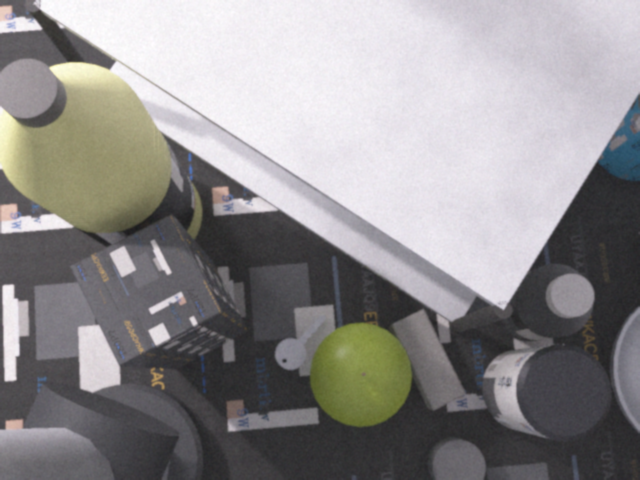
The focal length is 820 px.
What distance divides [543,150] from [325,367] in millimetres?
226

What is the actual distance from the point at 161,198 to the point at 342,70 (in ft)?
0.483

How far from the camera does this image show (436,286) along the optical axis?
68.6cm

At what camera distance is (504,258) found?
52.4cm

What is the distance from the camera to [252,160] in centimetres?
70.2

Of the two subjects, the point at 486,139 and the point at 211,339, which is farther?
the point at 211,339

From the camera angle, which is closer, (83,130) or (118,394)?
(83,130)

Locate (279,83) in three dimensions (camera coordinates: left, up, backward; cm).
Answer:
(2.7, 10.4, -54.2)

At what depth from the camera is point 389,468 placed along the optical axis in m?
0.670

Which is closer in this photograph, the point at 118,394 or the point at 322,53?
the point at 322,53

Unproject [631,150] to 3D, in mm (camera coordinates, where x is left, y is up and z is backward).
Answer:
(-247, 71, -649)

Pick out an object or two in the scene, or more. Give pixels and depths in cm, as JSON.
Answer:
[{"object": "bottle", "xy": [549, 304], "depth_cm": 57.8}, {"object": "can", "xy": [548, 391], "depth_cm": 56.1}]

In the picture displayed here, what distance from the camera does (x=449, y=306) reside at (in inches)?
26.91

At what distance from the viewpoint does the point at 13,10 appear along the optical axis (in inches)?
28.82

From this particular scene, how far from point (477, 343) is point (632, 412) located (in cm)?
13.3

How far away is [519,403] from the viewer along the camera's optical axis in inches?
22.16

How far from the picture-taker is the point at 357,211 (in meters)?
0.528

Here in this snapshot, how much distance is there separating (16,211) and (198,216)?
0.523ft
